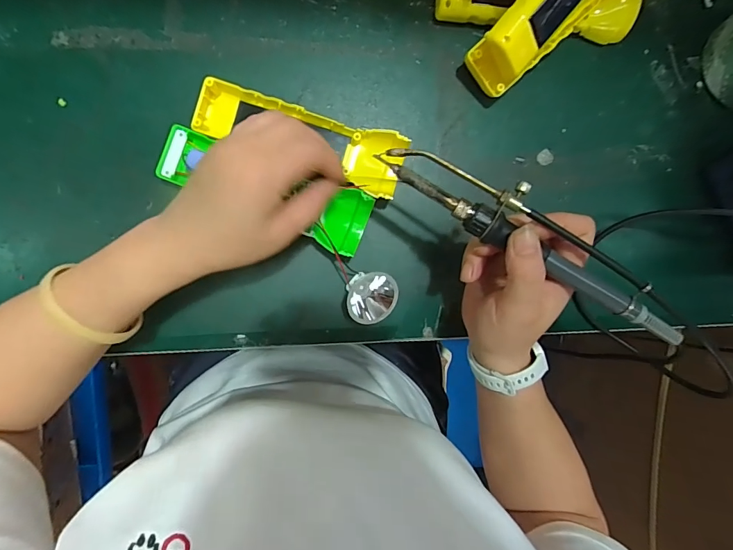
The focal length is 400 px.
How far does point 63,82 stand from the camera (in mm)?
308

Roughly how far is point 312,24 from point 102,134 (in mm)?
187

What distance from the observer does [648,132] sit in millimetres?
362

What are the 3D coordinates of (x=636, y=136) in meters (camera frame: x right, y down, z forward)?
(0.245, -0.125, 0.362)

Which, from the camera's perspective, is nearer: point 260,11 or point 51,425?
point 260,11

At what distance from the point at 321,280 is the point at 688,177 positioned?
1.136 ft

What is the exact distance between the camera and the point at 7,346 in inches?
9.45

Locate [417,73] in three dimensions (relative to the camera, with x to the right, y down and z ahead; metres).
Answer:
(0.043, -0.169, 0.336)

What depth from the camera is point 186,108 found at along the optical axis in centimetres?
31.5

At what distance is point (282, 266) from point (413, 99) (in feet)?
0.587

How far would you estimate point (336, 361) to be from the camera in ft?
1.381

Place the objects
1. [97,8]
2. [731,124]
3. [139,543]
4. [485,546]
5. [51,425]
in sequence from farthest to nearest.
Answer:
[51,425], [731,124], [97,8], [485,546], [139,543]

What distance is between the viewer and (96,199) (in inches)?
12.37

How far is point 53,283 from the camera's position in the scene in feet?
0.794

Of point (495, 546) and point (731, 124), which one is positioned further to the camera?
point (731, 124)

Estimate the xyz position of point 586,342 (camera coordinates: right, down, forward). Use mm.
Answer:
(415, 127, 752)

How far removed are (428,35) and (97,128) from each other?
27.7cm

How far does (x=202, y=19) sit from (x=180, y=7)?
0.058 ft

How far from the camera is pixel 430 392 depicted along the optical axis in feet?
1.590

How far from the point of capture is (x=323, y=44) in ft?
1.069

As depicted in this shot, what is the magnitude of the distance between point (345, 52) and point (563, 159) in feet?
0.687

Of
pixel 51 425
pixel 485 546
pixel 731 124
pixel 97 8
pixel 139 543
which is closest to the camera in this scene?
pixel 139 543
